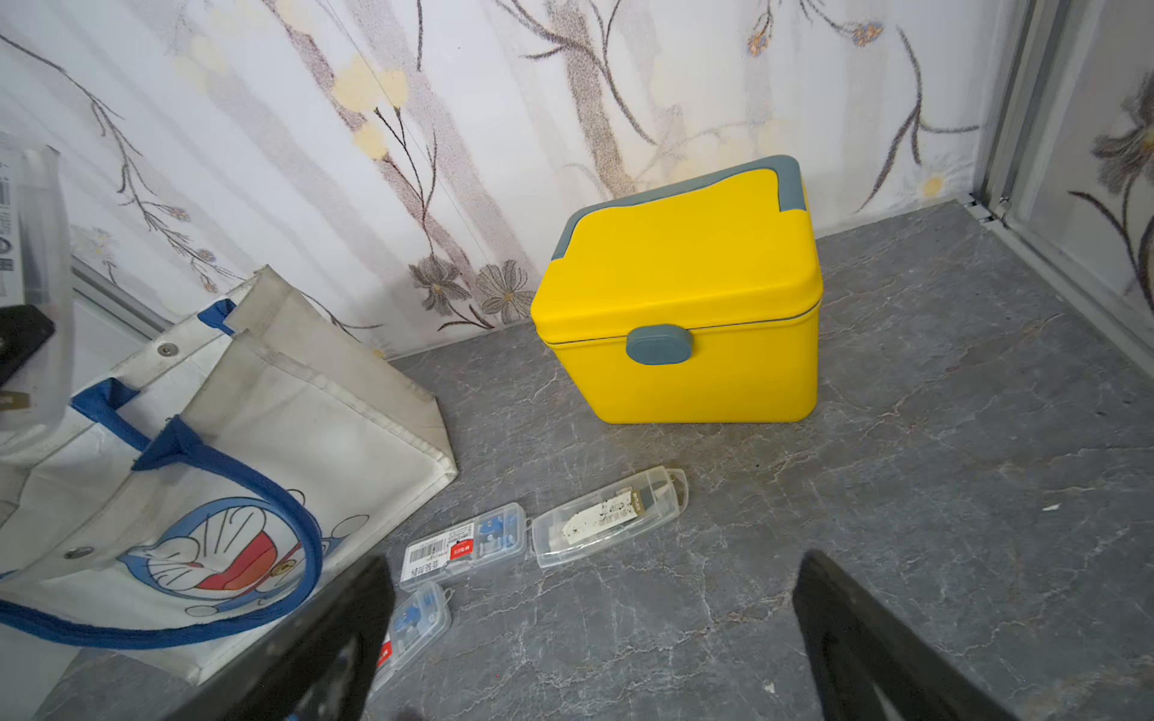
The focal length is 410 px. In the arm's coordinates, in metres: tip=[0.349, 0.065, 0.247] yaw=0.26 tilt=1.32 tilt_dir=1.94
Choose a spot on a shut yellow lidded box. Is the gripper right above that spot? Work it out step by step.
Shut yellow lidded box: pixel (680, 298)
Spot straight below the gripper: below the image
Gap right in the image ~ 0.034 m
Gap up in the image ~ 0.187 m
Image right, in the arm's axes = (cos(yaw), sin(yaw)) = (cos(0.26), sin(0.26)) = (0.966, 0.257)
Image up, in the arm's axes = (-sin(yaw), cos(yaw)) = (-0.257, 0.966)
Move = gap right * image right + gap up * image up = 0.034 * (0.966, 0.257) + 0.187 * (-0.257, 0.966) = (-0.015, 0.189) m
New position = tip + move = (0.349, 0.065) + (-0.015, 0.189) = (0.334, 0.254) m
Distance to move = sqrt((-0.015)**2 + 0.189**2) = 0.190 m
Lined up (within 0.02 m)? 0.190 >= 0.02, so no
